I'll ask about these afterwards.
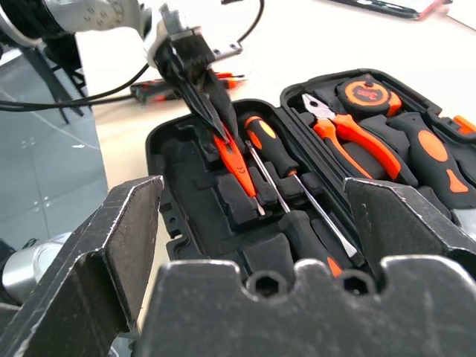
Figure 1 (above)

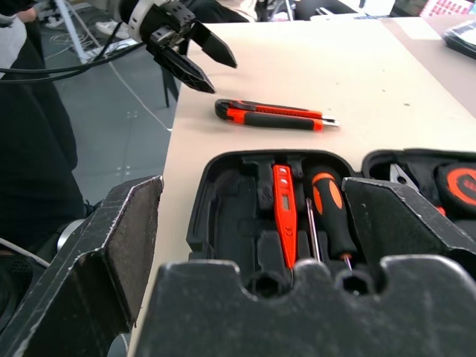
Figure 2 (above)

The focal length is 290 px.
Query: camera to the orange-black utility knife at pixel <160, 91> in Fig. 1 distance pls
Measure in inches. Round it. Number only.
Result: 15
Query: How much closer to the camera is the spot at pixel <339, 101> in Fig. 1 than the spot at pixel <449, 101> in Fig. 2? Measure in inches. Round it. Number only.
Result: 3
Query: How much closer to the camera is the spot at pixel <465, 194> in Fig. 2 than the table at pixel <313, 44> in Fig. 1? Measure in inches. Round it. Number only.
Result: 8
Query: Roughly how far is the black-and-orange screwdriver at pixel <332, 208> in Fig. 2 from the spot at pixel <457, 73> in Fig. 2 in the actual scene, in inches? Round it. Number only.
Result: 15
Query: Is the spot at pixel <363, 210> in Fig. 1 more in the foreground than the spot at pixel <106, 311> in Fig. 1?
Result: nope
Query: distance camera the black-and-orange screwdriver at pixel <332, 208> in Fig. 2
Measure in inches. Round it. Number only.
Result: 10
